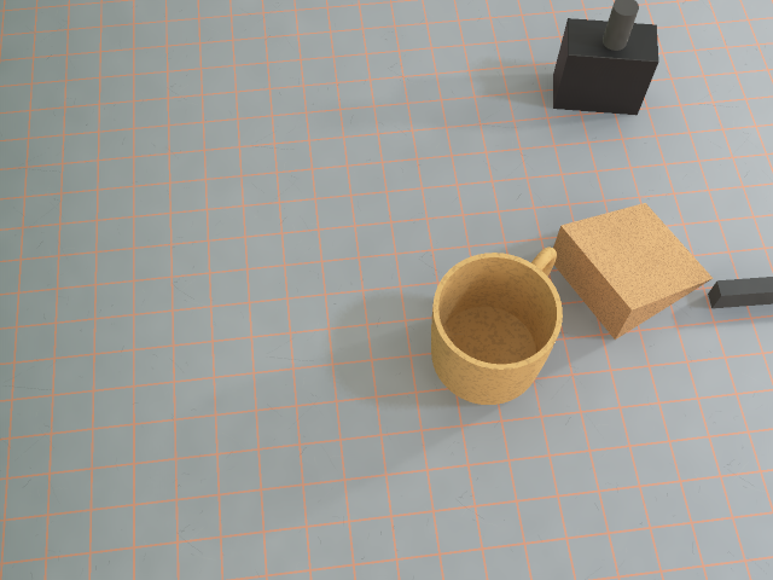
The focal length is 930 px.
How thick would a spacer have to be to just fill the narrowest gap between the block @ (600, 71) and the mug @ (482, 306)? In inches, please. 6.8
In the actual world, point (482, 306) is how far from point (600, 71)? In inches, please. 8.8
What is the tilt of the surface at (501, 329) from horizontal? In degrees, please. 0
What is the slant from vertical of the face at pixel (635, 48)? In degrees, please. 90
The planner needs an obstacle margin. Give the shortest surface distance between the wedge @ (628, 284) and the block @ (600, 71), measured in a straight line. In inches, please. 3.6
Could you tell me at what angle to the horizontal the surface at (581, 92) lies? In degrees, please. 90
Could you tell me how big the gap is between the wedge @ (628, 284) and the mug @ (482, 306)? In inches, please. 0.6
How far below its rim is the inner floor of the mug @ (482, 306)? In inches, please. 2.9
